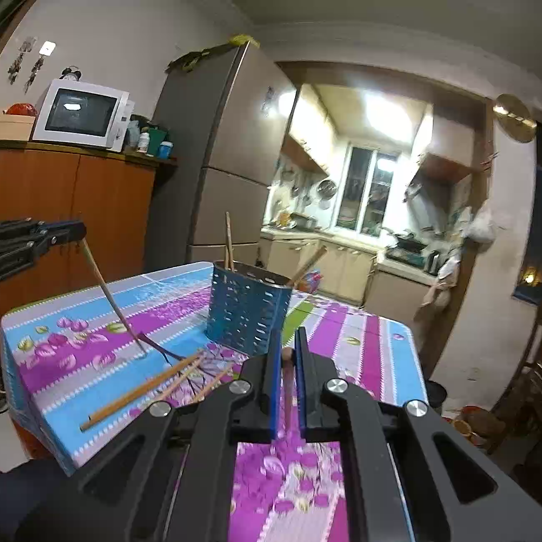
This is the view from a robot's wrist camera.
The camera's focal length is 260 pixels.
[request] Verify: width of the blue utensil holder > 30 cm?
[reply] no
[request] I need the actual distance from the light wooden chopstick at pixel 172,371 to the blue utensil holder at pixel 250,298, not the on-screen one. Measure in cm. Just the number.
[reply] 17.3
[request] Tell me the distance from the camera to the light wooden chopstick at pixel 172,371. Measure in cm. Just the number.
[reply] 33.5
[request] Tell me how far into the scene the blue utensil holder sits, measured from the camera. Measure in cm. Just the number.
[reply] 41.3
